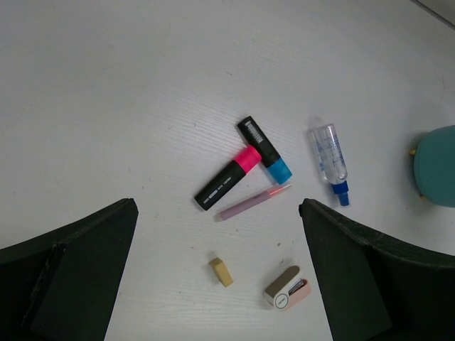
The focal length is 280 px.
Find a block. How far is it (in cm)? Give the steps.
Position in the image: (217, 264)
Endpoints: (214, 259), (229, 284)
Span in the image = sqrt((229 - 214)**2 + (284 - 259)**2) = 29 px
Actual span ~ 3.7 cm
Depth = focal length * actual span / span in the image = 280 * 3.7 / 29 = 35.7 cm
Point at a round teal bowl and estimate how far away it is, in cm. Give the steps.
Position in the image: (435, 152)
Endpoints: (434, 130), (434, 202)
Span in the image = 202 - 130 = 72 px
Actual span ~ 12.7 cm
Depth = focal length * actual span / span in the image = 280 * 12.7 / 72 = 49.4 cm
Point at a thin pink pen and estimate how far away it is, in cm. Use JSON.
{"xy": [254, 200], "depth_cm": 38.7}
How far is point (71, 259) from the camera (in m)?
0.089
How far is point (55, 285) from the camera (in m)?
0.081
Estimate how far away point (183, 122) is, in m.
0.357
